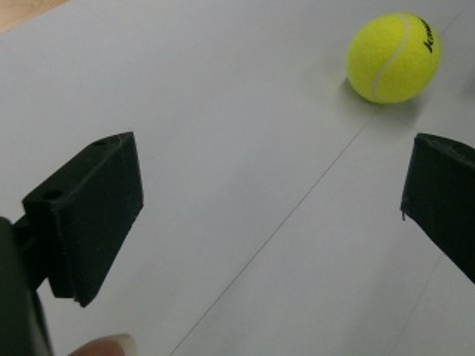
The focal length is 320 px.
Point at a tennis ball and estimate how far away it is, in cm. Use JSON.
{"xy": [392, 55], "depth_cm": 22.2}
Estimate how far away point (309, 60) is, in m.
0.295
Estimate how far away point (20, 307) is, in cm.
4.8
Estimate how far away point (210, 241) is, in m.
0.199
